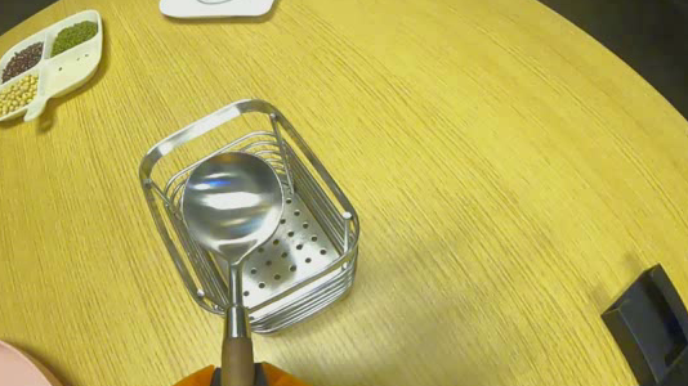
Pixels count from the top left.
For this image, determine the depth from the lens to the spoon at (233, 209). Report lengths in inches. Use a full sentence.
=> Looking through the camera, the spoon at (233, 209) is about 6.3 inches away.
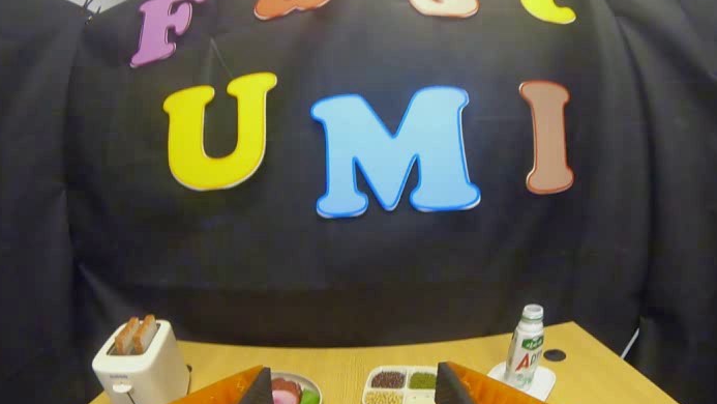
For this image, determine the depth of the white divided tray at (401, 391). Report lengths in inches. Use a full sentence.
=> Looking through the camera, the white divided tray at (401, 391) is about 20.5 inches away.
